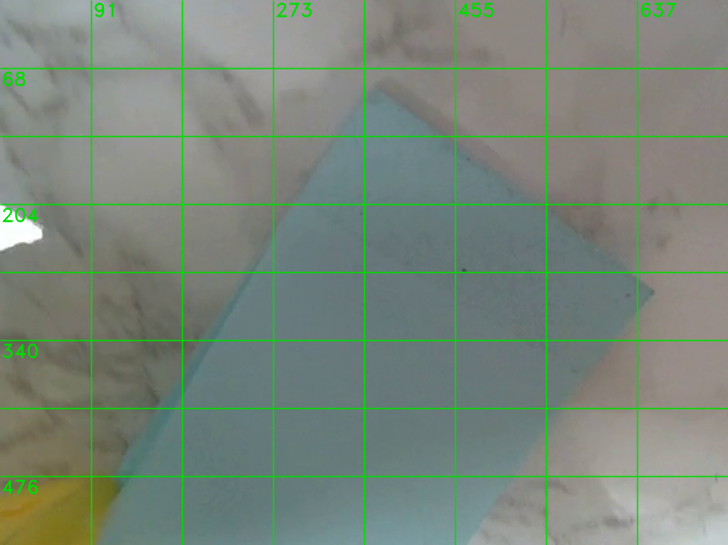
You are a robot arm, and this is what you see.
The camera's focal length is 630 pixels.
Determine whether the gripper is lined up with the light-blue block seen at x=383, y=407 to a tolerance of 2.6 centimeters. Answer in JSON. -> {"result": true}
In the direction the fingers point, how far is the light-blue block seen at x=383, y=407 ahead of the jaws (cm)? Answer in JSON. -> {"result_cm": 0.5}
